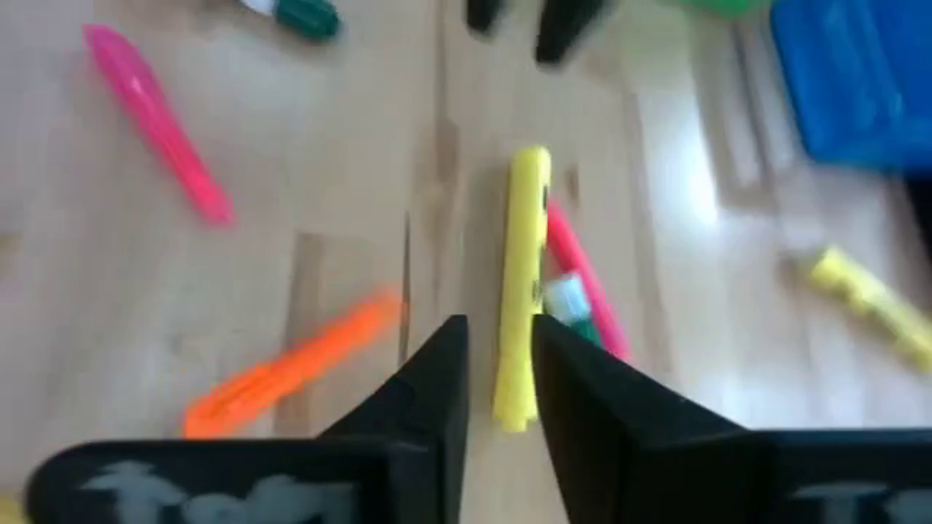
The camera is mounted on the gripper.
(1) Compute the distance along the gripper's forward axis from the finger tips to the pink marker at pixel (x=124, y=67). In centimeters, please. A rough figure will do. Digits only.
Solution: 9
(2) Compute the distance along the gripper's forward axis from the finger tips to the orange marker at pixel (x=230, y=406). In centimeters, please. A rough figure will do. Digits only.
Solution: 3
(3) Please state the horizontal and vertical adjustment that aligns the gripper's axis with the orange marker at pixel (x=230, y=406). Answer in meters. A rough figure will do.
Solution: 0.09 left / 0.05 down
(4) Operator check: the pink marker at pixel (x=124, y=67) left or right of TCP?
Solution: left
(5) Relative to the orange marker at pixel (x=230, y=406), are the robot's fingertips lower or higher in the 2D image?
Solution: higher
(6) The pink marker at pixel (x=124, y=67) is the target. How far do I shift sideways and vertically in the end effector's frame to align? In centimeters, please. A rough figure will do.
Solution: 14 left / 6 up
